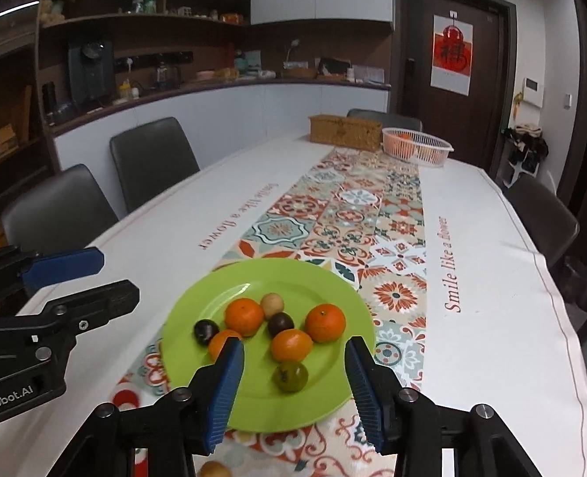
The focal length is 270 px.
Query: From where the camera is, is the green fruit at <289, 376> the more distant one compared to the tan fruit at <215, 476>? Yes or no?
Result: yes
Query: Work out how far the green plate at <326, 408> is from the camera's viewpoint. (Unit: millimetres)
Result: I'd estimate 189mm.
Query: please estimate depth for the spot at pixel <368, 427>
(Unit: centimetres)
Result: 6.5cm, roughly.
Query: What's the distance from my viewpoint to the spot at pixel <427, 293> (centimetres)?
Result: Close to 32.8cm.
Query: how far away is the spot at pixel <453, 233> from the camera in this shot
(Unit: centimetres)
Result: About 45.9cm.
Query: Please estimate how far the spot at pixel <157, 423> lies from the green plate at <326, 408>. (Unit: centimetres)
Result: Looks like 17.1cm.
